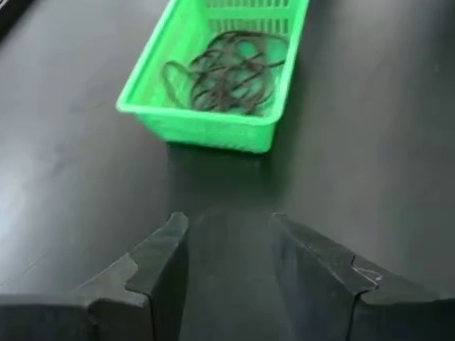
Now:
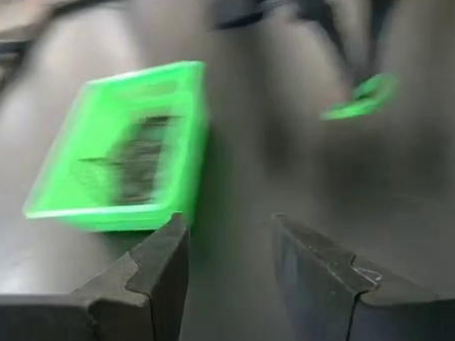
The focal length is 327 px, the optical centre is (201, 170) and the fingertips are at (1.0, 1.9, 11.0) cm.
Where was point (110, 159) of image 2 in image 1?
[190, 68]
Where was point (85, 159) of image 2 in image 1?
[169, 62]
